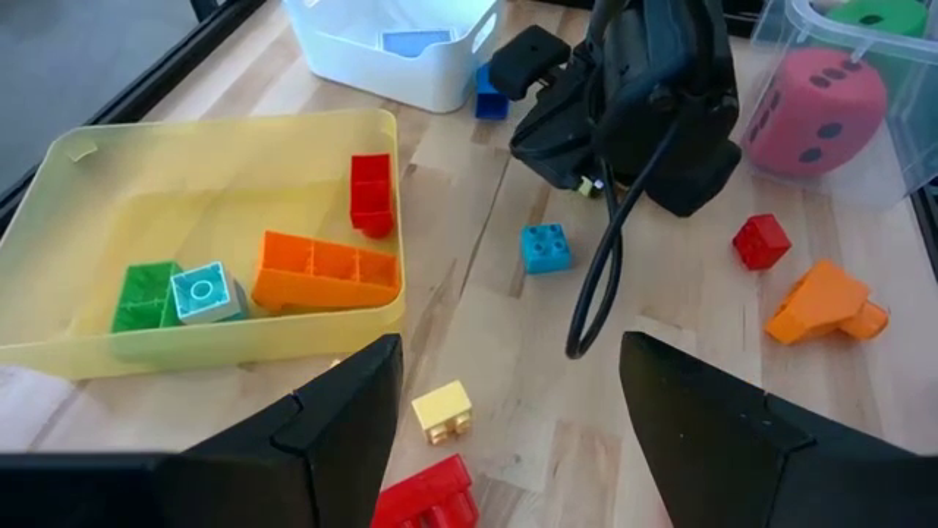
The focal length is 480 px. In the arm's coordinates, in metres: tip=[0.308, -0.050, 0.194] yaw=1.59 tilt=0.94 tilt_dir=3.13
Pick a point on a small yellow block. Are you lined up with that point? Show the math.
Small yellow block: at (444, 408)
Going straight down, the gripper lands at: (477, 496)
Offset right in the image ≈ -0.021 m
Offset up in the image ≈ 0.044 m
Image right, in the arm's axes = (cos(yaw), sin(yaw)) = (cos(1.59), sin(1.59)) = (-0.019, 1.000)
Image up, in the arm's axes = (-sin(yaw), cos(yaw)) = (-1.000, -0.019)
Move = offset right × image right + offset up × image up = -0.021 × (-0.019, 1.000) + 0.044 × (-1.000, -0.019) = (-0.044, -0.022) m
Target = tip + move = (0.308, -0.050) + (-0.044, -0.022) = (0.264, -0.072) m
Distance to move = √((-0.044)² + (-0.022)²) = 0.049 m
Lined up (within 0.02 m)? 0.049 ≥ 0.02, so no
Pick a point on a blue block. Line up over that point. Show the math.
Blue block: at (547, 245)
Going straight down, the gripper lands at: (477, 496)
Offset right in the image ≈ 0.054 m
Offset up in the image ≈ 0.175 m
Image right, in the arm's axes = (cos(yaw), sin(yaw)) = (cos(1.59), sin(1.59)) = (-0.019, 1.000)
Image up, in the arm's axes = (-sin(yaw), cos(yaw)) = (-1.000, -0.019)
Move = offset right × image right + offset up × image up = 0.054 × (-0.019, 1.000) + 0.175 × (-1.000, -0.019) = (-0.176, 0.051) m
Target = tip + move = (0.308, -0.050) + (-0.176, 0.051) = (0.132, 0.001) m
Distance to move = √((-0.176)² + 0.051²) = 0.183 m
Already lined up (within 0.02 m)? 0.183 ≥ 0.02, so no
